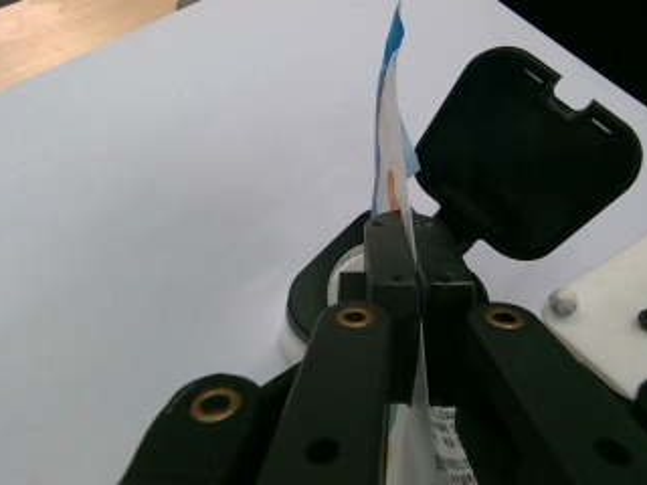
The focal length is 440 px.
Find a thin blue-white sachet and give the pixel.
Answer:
[391, 132]

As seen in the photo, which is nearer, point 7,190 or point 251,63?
point 7,190

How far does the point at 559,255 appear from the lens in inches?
11.88

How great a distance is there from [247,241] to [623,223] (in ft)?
0.93

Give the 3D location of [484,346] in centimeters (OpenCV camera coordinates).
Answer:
(2.5, 1.6, 6.7)

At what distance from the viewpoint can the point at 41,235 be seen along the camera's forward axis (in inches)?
10.29

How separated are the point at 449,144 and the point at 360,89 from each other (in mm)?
184

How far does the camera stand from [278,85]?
0.34 meters

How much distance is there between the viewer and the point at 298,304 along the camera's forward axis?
0.584 feet

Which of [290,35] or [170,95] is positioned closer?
[170,95]

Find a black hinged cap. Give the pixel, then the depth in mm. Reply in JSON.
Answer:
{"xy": [524, 152], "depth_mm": 162}

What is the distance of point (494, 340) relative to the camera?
0.07 metres

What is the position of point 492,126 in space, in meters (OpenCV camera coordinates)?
(0.066, -0.045, 0.165)

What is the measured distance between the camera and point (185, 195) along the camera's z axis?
285 millimetres

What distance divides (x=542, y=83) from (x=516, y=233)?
61mm

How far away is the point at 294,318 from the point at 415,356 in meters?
0.10

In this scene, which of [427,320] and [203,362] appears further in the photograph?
[203,362]

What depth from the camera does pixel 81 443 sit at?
0.718 ft

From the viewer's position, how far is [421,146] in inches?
7.44
